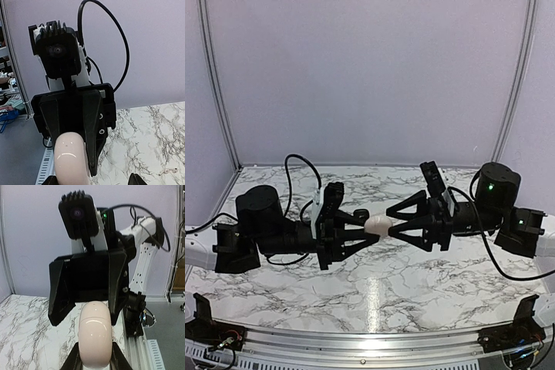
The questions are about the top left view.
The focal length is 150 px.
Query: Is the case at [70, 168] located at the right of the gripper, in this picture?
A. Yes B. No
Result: B. No
